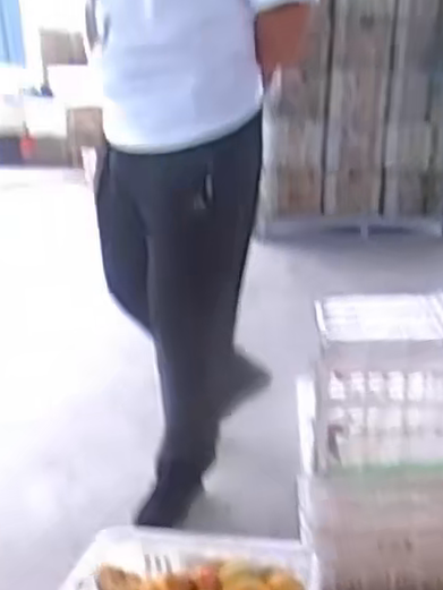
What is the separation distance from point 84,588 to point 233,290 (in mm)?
844

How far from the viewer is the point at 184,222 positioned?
1.732 m

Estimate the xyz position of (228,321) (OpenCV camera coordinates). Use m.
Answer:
(0.017, 0.062, 1.824)

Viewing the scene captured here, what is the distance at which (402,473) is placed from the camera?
1.482 meters

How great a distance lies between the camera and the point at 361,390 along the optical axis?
146.2 cm

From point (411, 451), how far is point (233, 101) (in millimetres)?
783

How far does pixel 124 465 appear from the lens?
2035 mm

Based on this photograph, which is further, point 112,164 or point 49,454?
point 49,454

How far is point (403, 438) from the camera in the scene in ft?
4.838

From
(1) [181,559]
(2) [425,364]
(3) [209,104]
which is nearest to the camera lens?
(1) [181,559]

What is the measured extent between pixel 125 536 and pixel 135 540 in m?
0.019

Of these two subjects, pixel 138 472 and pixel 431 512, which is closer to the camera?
pixel 431 512

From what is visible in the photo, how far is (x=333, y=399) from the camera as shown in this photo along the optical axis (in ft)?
4.840

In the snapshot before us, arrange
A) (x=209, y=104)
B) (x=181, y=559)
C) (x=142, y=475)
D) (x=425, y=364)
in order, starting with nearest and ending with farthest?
1. (x=181, y=559)
2. (x=425, y=364)
3. (x=209, y=104)
4. (x=142, y=475)

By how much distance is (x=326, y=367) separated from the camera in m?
1.455

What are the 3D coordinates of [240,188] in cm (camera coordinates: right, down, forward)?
(4.6, -22.4, 177.1)

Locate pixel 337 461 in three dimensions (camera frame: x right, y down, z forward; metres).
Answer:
(0.225, 0.326, 1.504)

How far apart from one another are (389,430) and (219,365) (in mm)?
489

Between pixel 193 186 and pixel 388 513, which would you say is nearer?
pixel 388 513

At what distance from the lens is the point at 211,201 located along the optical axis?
1.708m

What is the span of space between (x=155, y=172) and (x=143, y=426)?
76.3 cm

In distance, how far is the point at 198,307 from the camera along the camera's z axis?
5.852 feet

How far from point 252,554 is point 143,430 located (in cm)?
96.6
